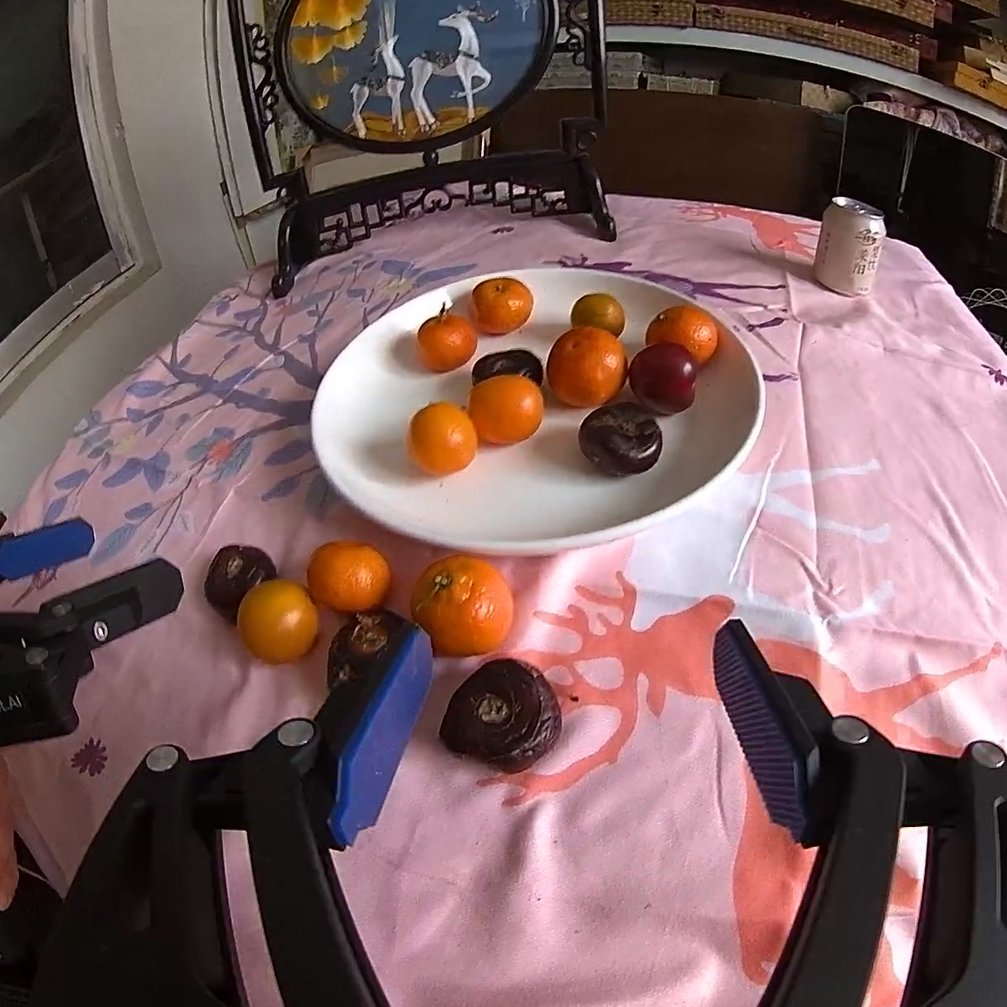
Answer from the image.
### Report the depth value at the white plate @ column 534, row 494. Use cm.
24.7cm.

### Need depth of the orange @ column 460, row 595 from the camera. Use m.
I'd say 0.180m.

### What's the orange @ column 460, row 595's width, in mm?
It's about 39mm across.

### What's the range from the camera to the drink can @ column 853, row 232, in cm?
It's 37.1cm away.

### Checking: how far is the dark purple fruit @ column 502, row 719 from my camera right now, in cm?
The camera is 16.3cm from the dark purple fruit @ column 502, row 719.

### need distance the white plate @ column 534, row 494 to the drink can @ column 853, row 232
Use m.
0.386m or so.

